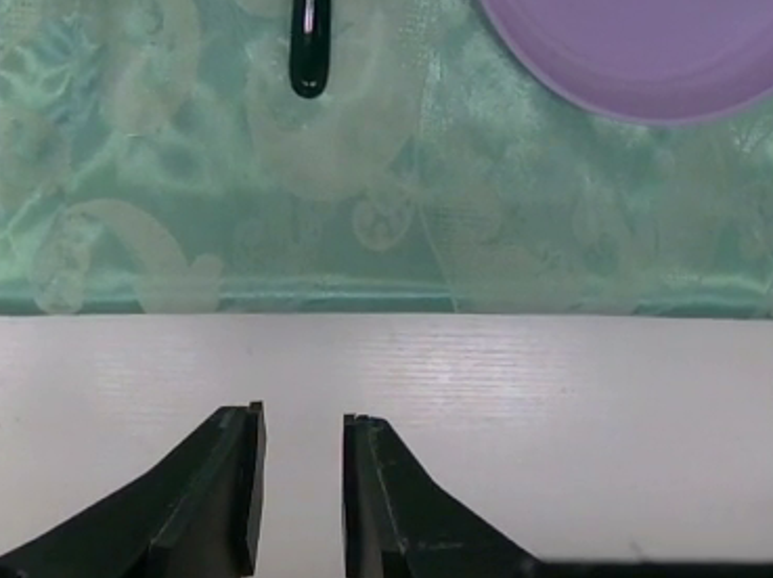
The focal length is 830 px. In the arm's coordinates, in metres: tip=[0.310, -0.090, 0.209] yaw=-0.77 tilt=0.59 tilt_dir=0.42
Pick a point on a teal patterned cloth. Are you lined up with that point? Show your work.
Teal patterned cloth: pixel (160, 174)
Going straight down, the gripper lands at: (201, 220)
Error right in the image ≈ -0.015 m
Error up in the image ≈ 0.019 m
Image right, in the arm's axes = (cos(yaw), sin(yaw)) = (cos(-0.77), sin(-0.77)) = (0.718, -0.696)
Image up, in the arm's axes = (-sin(yaw), cos(yaw)) = (0.696, 0.718)
Move = error right × image right + error up × image up = -0.015 × (0.718, -0.696) + 0.019 × (0.696, 0.718) = (0.002, 0.024) m
New position = tip + move = (0.310, -0.090) + (0.002, 0.024) = (0.312, -0.066) m
Distance to move = √(0.002² + 0.024²) = 0.024 m
Lined up (within 0.02 m)? 0.024 ≥ 0.02, so no
